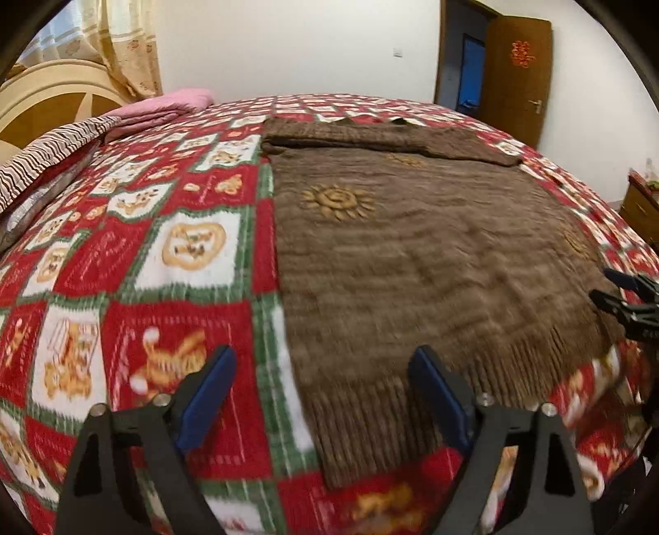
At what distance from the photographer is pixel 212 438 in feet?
0.273

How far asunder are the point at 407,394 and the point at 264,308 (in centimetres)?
8.2

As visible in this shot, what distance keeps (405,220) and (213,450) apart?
18.2 cm

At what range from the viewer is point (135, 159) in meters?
0.349

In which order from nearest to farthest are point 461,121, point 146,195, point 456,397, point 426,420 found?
point 456,397 < point 426,420 < point 146,195 < point 461,121

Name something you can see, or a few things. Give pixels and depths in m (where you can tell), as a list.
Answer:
- folded pink cloth (164, 109): 0.689 m
- brown knitted sweater (412, 255): 0.150 m
- striped pillow (49, 152)

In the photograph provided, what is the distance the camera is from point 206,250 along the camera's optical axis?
15.4 cm

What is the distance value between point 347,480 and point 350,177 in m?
0.229

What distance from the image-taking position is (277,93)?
1.633 metres

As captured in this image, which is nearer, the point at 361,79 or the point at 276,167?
the point at 276,167

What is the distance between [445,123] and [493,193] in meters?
0.501

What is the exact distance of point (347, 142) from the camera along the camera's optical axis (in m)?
0.294

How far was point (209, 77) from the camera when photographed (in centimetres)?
136.0

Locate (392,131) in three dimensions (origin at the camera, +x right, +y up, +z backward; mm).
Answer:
(133, 279, -401)

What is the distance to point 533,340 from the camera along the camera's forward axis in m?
0.112

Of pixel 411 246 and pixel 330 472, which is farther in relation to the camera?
pixel 411 246

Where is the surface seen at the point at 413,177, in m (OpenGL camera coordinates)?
(0.094, 0.106, -0.233)

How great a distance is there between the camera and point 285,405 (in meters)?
0.097
